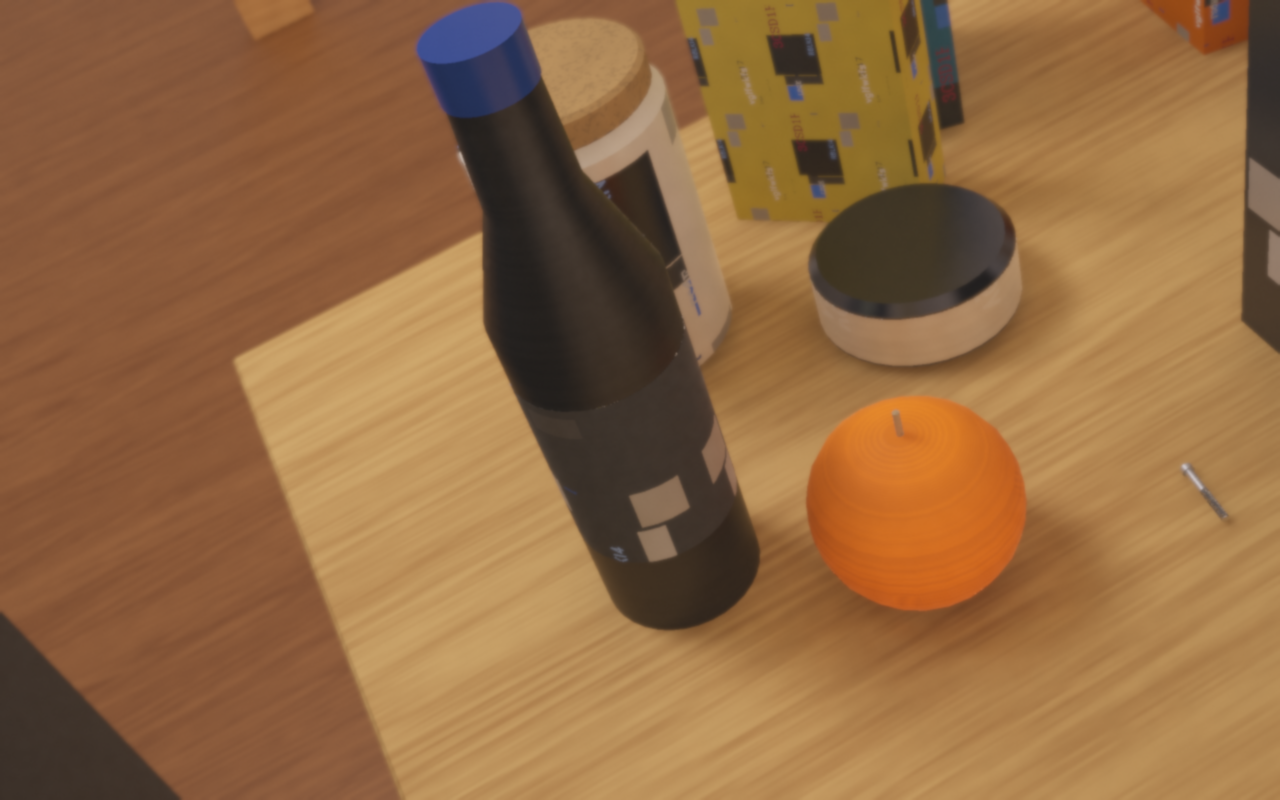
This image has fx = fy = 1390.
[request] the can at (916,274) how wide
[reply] 8.2 cm.
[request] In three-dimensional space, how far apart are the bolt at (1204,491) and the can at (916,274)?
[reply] 13.9 cm.
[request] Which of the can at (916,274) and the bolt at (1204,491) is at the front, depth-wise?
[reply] The bolt.
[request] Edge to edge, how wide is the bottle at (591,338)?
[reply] 5.7 cm.
